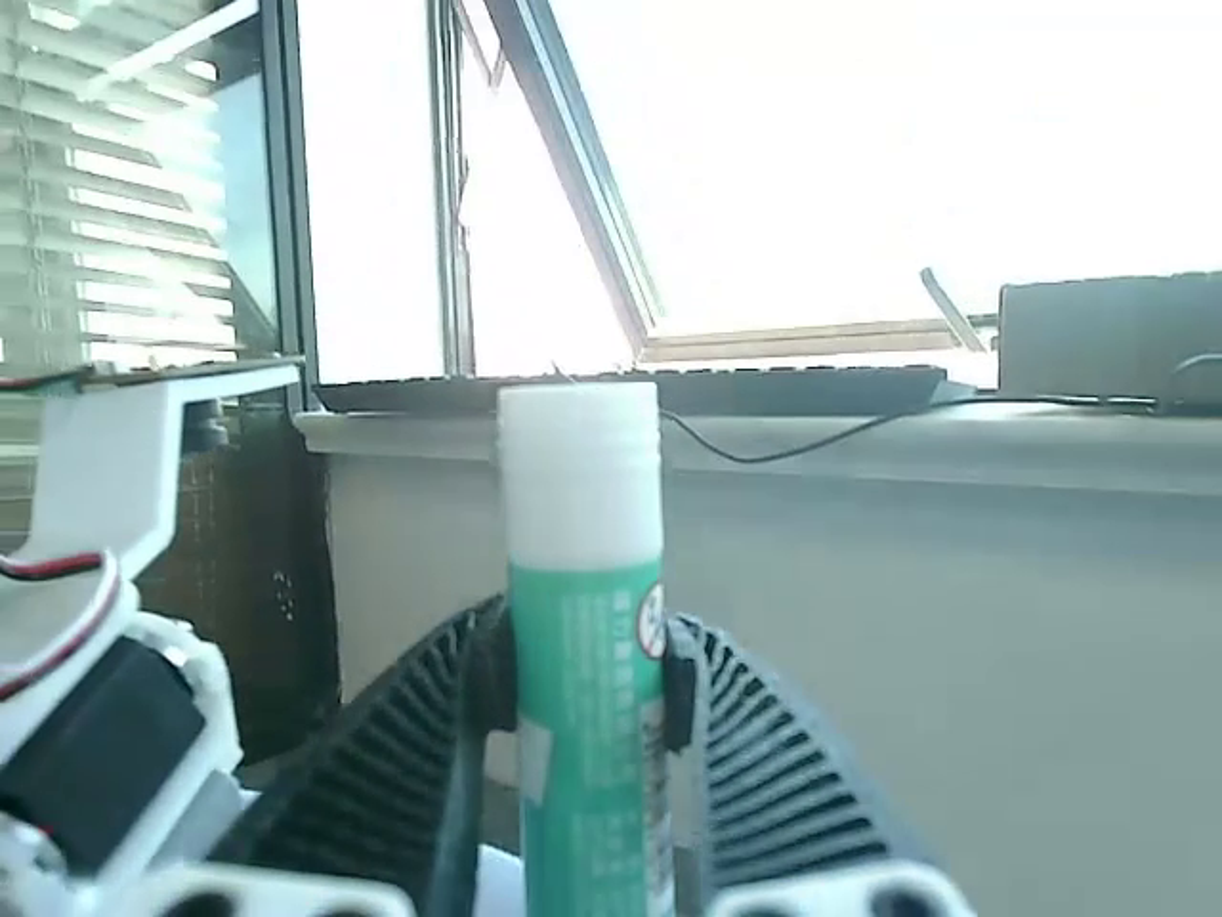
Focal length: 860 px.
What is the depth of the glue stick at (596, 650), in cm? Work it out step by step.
Real span: about 2.0 cm
Endpoints: (516, 653), (663, 649)
Span in the image = sqrt((663 - 516)^2 + (653 - 649)^2) = 147 px
Distance from the camera = focal length * real span / span in the image = 860 * 2.0 / 147 = 11.7 cm
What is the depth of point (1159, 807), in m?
0.386
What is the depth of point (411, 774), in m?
0.091
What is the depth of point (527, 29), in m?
0.685
